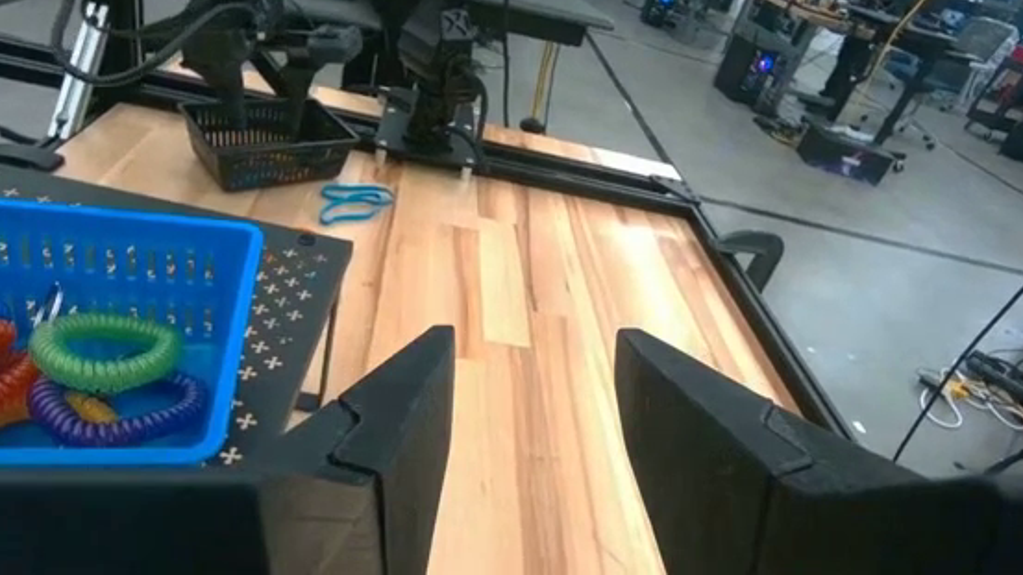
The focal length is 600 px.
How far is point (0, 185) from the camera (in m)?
0.309
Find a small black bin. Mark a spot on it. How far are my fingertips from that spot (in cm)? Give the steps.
Where the fingertips would meet: at (548, 348), depth ≈ 10.9 cm
Small black bin: at (276, 152), depth ≈ 60.5 cm
Ahead = object depth - fingertip depth = 60.5 - 10.9 = 49.6 cm
Right of the fingertips ≈ -22.6 cm
Down from the fingertips ≈ -11.3 cm
Straight-line distance = √(ahead² + right² + down²) = √(49.6² + (-22.6)² + (-11.3)²) = 55.7 cm
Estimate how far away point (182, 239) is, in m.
0.236
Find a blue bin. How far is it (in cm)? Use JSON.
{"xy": [139, 263], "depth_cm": 23.6}
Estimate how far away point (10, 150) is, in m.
0.557
